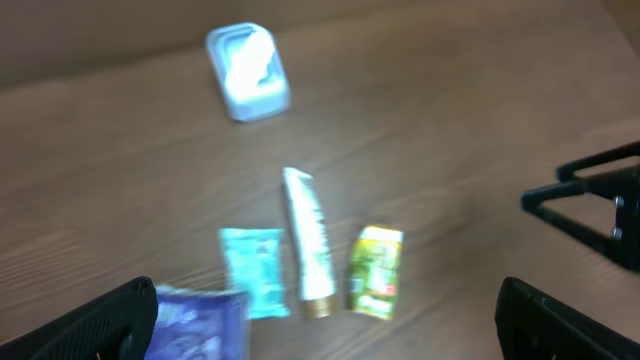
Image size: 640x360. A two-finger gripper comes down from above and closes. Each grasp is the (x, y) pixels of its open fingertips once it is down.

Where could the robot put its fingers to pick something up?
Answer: [[289, 244], [330, 238]]

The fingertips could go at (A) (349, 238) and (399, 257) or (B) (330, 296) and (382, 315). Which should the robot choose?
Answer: A

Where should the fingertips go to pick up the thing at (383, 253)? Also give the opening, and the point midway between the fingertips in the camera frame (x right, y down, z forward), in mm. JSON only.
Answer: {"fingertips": [[344, 265], [396, 274]], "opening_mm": 82, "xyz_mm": [76, 136, 501]}

